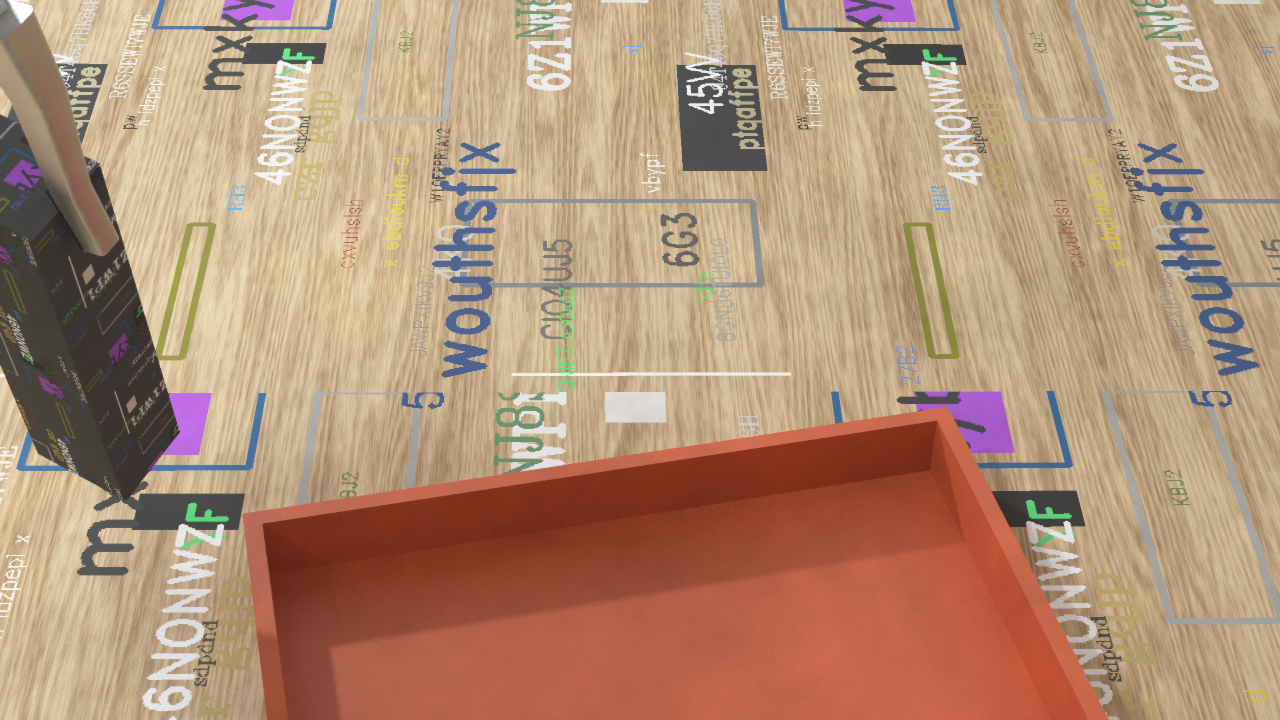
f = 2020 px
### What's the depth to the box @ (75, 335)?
about 27.7 inches

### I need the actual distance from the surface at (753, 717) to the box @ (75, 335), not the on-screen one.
about 12.0 inches

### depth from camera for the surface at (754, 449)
about 34.9 inches

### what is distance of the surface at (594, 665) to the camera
about 32.7 inches

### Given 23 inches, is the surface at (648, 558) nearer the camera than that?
no

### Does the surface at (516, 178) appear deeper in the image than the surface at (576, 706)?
yes

